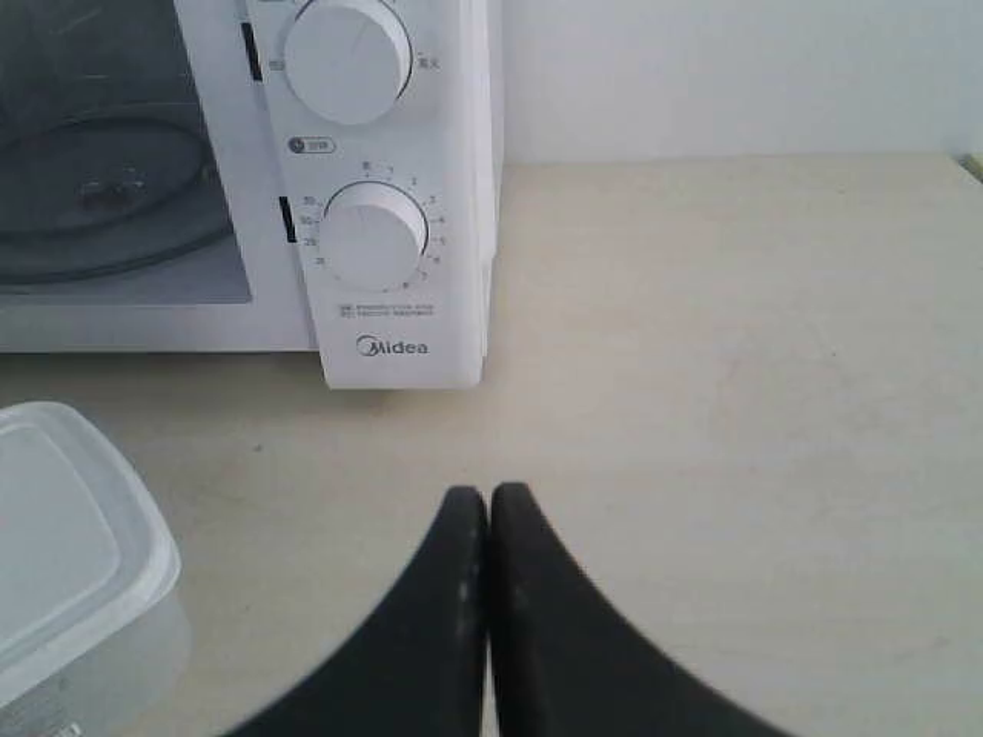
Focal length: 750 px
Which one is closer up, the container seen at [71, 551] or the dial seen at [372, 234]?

Should be the container.

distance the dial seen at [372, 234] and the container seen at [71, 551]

Estimated: 164 mm.

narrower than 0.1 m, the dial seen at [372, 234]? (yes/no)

yes

